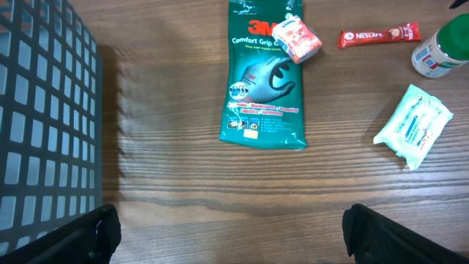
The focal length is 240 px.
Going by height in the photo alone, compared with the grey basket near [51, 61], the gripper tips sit lower.
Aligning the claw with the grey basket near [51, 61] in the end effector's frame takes 20.6 cm left and 2.7 cm up.
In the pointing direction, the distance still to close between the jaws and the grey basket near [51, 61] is 20.1 cm.
